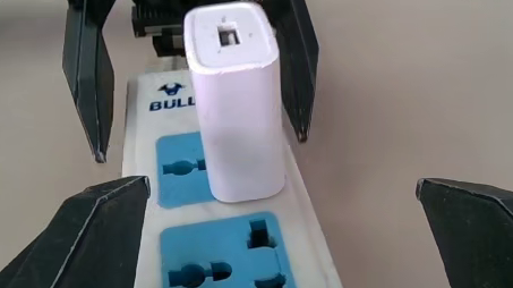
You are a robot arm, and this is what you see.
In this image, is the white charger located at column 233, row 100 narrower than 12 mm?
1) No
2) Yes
1
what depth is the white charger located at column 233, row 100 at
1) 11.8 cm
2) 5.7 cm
1
